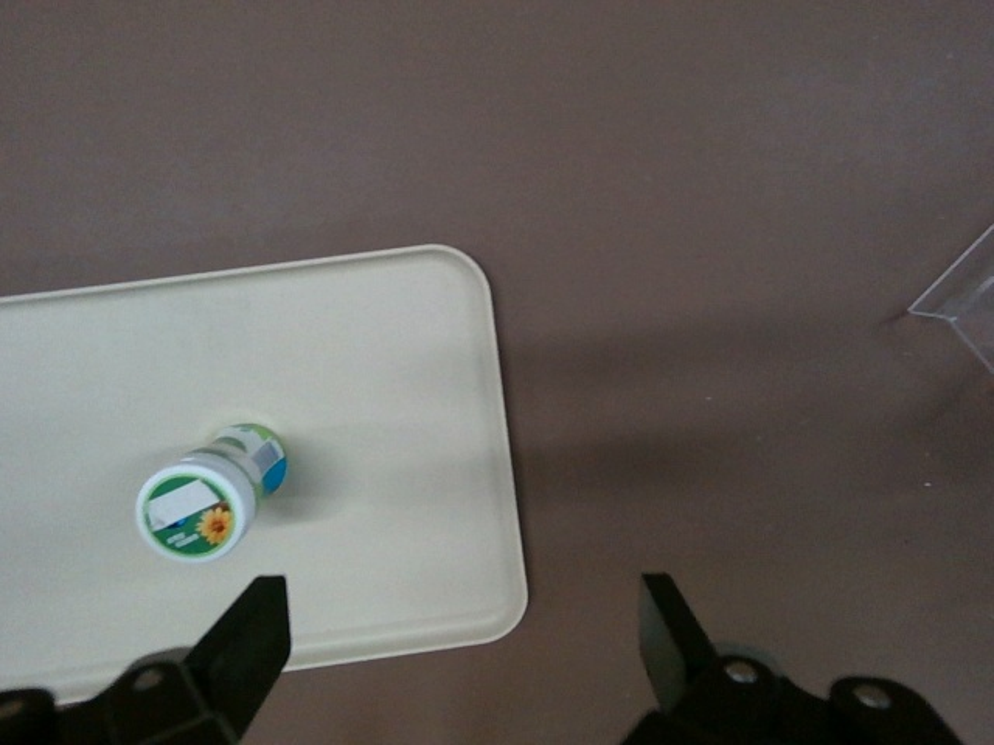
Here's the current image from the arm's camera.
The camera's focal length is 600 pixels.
Please estimate the fingertips' distance from the tray near [389, 388]. Measure in millimeters. No need to be exact. Digits only.
237
